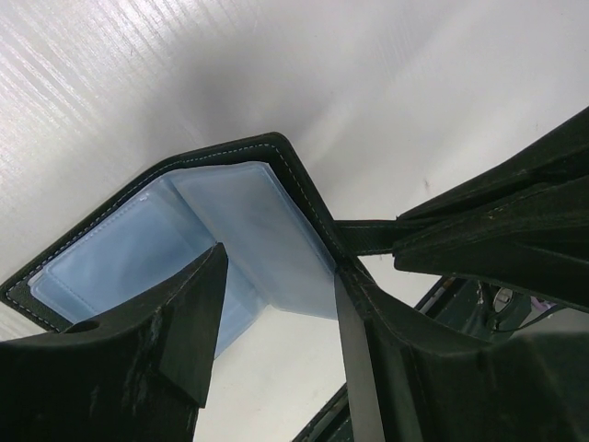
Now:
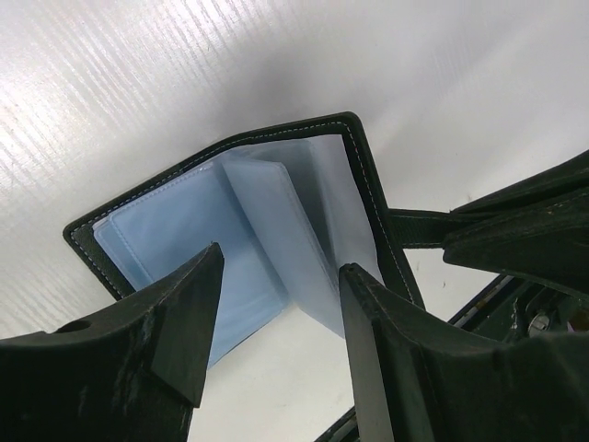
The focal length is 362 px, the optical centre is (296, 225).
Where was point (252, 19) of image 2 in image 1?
[177, 18]
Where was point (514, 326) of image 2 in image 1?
[481, 301]
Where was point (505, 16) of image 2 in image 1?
out of view
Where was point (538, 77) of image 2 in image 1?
[485, 56]
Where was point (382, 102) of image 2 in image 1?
[328, 95]
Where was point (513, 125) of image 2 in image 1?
[463, 106]
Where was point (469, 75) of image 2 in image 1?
[416, 60]
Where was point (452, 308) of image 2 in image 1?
[419, 291]
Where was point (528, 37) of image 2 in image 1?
[471, 16]
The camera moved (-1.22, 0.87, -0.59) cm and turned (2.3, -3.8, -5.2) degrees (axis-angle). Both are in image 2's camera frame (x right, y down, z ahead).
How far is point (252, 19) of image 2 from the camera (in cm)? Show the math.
Match in image 1: (177, 18)
Lens distortion: small
Without the rotation = (177, 18) rotated by (-2.3, 3.8, 5.2) degrees = (223, 32)
Shift in x = 223 - 252 = -29 px
Pixels from centre = 223 - 296 = -73 px
Depth = (focal length × move right - pixels from centre × move ahead) / shift = (362 × (-1.22) - (-73) × (-0.59)) / (-29) = (-441.64 - 43.07) / (-29) = -484.71 / (-29) = 16.7 cm
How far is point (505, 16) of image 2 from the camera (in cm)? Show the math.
Match in image 1: out of view, so can't triangulate
Depth by eye ≈ 22.7 cm
